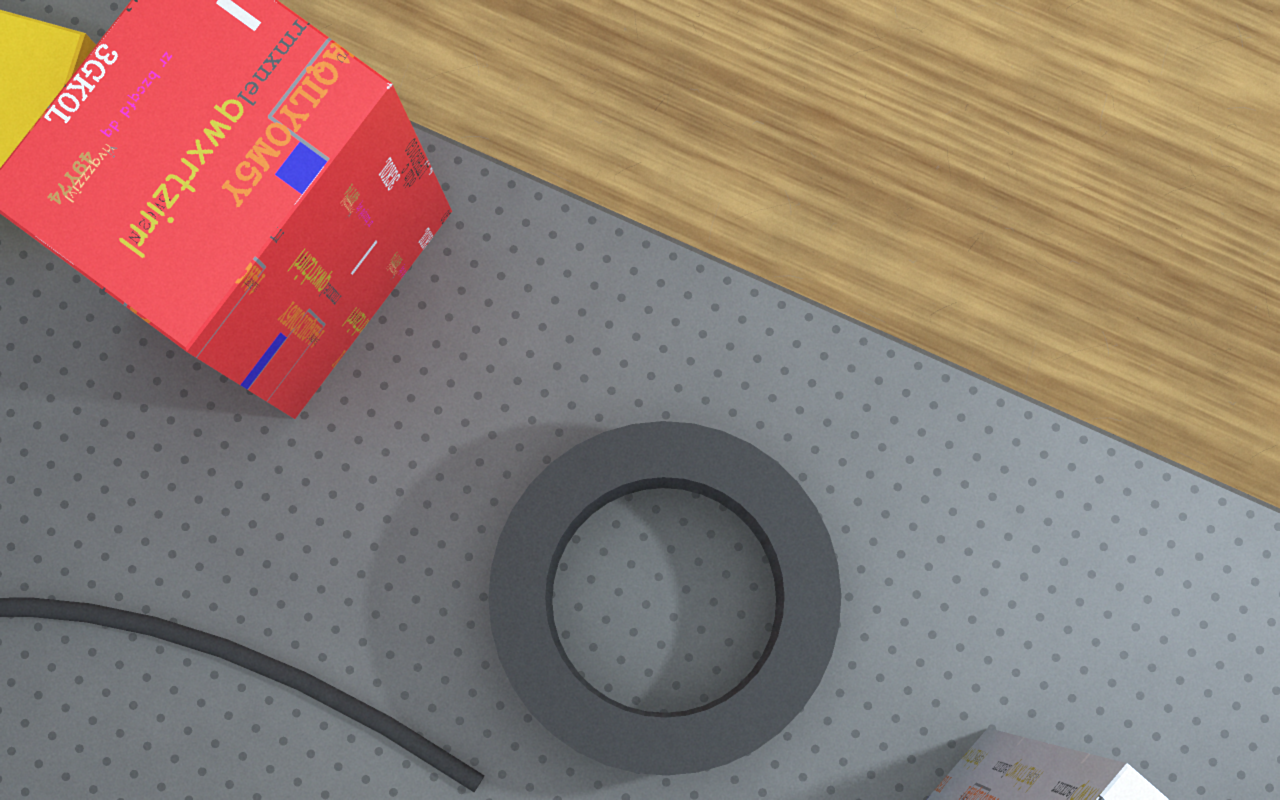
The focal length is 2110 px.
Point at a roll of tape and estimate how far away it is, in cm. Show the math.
Location: (713, 478)
Endpoints: (540, 473), (789, 722)
Apparent size = sqrt((789 - 540)^2 + (722 - 473)^2) = 352 px
Physical size ≈ 11.1 cm
Distance = focal length * physical size / apparent size = 2110 * 11.1 / 352 = 66.5 cm
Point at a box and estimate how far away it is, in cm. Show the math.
Location: (231, 187)
Endpoints: (134, 312), (335, 43)
Apparent size = sqrt((335 - 134)^2 + (312 - 43)^2) = 336 px
Physical size ≈ 8.9 cm
Distance = focal length * physical size / apparent size = 2110 * 8.9 / 336 = 55.9 cm
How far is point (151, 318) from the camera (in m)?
0.56
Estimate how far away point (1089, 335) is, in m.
1.50
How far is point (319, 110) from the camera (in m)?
0.56
